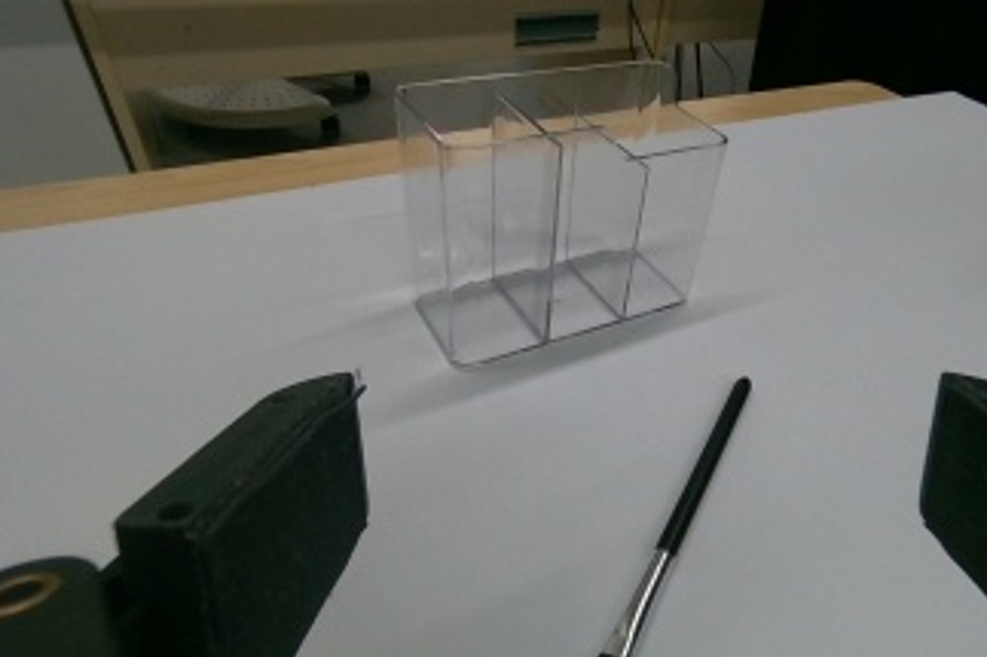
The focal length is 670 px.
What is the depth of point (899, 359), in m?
0.320
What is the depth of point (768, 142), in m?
0.506
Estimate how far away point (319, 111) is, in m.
1.741
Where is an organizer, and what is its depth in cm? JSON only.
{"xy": [563, 166], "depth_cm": 24.4}
